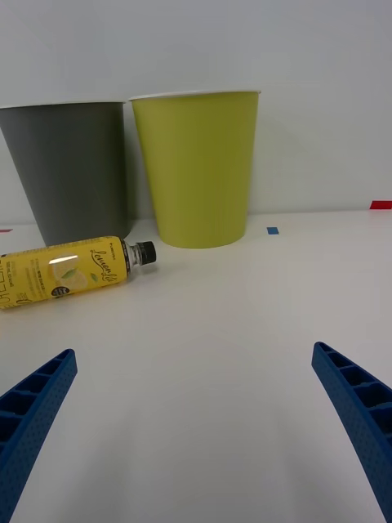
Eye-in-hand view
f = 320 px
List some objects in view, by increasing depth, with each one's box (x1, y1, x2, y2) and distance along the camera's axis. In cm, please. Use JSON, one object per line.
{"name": "yellow bottle", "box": [0, 236, 156, 309], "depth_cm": 37.0}
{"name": "yellow-green bucket", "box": [131, 91, 259, 248], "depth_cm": 45.4}
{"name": "dark gray bucket", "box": [0, 102, 130, 245], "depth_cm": 47.3}

